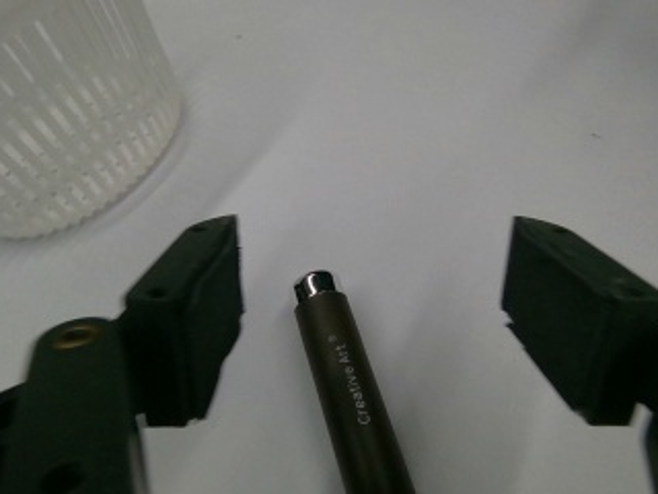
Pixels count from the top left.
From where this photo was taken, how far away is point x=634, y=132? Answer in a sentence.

The distance from the camera to point x=634, y=132 is 20.1 centimeters.

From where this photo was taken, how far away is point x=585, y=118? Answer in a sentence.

The distance from the camera to point x=585, y=118 is 21.0 centimeters.

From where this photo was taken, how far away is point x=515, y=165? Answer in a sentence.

The distance from the camera to point x=515, y=165 is 19.9 centimeters.

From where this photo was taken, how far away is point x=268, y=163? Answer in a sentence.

The distance from the camera to point x=268, y=163 is 21.7 centimeters.

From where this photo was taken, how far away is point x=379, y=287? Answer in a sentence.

The distance from the camera to point x=379, y=287 is 17.2 centimeters.

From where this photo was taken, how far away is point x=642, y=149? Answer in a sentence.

The distance from the camera to point x=642, y=149 is 19.5 centimeters.

